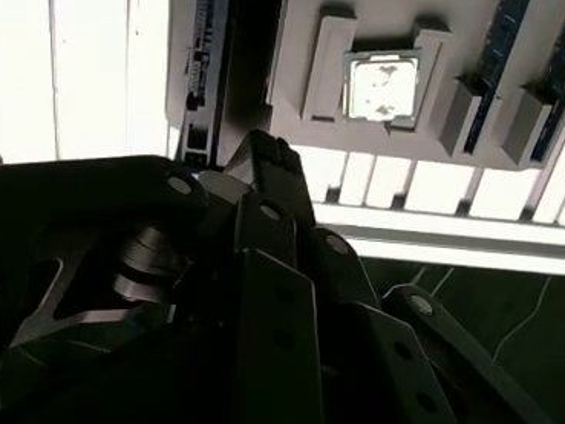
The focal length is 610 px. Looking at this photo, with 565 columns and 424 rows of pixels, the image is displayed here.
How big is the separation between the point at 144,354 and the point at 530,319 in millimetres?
1669

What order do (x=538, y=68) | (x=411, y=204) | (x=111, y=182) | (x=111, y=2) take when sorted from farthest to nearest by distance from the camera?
(x=411, y=204), (x=538, y=68), (x=111, y=2), (x=111, y=182)

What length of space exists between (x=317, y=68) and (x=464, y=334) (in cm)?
20.9

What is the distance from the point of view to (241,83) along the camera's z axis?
0.536 ft

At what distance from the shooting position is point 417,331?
119 millimetres

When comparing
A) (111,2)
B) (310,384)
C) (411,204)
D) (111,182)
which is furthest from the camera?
(411,204)

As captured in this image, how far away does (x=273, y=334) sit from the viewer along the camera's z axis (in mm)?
85

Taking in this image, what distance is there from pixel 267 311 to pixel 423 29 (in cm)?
24.5

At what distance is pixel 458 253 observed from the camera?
15.52 inches

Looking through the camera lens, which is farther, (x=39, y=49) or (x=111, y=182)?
(x=39, y=49)

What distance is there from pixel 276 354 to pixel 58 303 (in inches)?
1.62

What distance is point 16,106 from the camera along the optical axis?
0.323 meters

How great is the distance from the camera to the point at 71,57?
31.1cm

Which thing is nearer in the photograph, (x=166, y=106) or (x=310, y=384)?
(x=310, y=384)

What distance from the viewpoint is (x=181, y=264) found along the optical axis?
0.369 feet

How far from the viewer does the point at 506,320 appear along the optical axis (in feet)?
5.279

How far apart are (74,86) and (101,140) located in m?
0.034

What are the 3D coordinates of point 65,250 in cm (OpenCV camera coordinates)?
(-3.4, 0.6, 9.3)

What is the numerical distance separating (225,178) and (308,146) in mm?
204

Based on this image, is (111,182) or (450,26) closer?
(111,182)

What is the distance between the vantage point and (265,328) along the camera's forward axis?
0.085 metres

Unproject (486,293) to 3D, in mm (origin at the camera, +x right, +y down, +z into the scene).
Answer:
(500, 202, 1553)

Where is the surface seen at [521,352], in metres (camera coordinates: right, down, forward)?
(0.628, 0.374, 1.664)
